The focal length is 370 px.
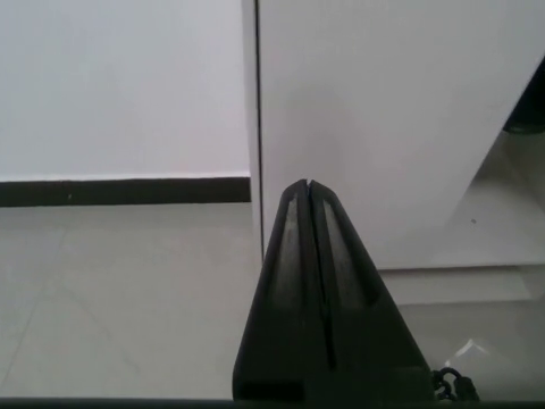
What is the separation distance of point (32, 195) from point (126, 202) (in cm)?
16.6

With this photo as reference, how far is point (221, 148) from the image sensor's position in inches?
25.14

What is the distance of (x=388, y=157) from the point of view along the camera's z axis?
36.6 centimetres

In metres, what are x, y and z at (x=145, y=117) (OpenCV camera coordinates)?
(-0.202, -0.138, 0.592)

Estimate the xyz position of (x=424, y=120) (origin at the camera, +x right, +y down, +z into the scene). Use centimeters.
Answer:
(13.8, -7.6, 33.4)

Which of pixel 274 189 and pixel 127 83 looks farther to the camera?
pixel 127 83

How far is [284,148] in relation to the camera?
35.0cm

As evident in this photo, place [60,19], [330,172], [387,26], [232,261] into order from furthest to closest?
[232,261]
[60,19]
[330,172]
[387,26]

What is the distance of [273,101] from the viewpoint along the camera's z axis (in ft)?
1.028

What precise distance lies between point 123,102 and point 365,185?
398 mm

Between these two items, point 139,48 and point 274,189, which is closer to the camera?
point 274,189

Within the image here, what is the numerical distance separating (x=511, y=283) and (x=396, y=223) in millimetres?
339

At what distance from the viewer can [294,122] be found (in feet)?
1.081

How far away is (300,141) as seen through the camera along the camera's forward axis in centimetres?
34.6

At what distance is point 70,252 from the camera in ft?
2.116

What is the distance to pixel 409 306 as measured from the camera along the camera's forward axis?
2.003ft

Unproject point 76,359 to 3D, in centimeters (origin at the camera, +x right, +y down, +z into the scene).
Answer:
(-28.7, 22.7, 53.8)

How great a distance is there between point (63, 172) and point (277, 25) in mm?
543

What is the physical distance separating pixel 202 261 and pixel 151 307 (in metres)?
0.110

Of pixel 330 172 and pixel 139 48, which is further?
pixel 139 48

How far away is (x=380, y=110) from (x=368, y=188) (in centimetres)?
9.8

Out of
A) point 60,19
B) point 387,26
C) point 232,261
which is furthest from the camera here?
point 232,261

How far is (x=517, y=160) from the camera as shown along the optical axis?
60.6 cm
